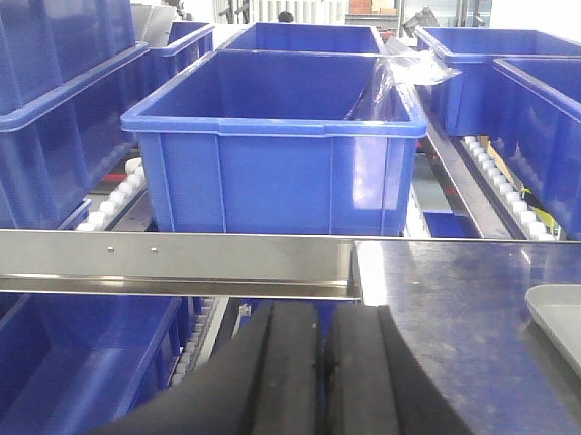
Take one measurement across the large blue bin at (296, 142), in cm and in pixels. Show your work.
Real size ≈ 32.3 cm
Opposite edges: (139, 139), (416, 145)
Size in pixels = √((416 - 139)² + (145 - 139)²) = 277 px
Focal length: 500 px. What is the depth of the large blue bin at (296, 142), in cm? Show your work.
Depth = focal length · real size / size in pixels = 500 · 32.3 / 277 = 58.3 cm
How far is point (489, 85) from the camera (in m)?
1.023
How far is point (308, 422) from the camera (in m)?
0.078
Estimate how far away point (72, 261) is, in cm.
65.9
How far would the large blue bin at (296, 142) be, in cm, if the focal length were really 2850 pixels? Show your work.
Depth = focal length · real size / size in pixels = 2850 · 32.3 / 277 = 332.3 cm
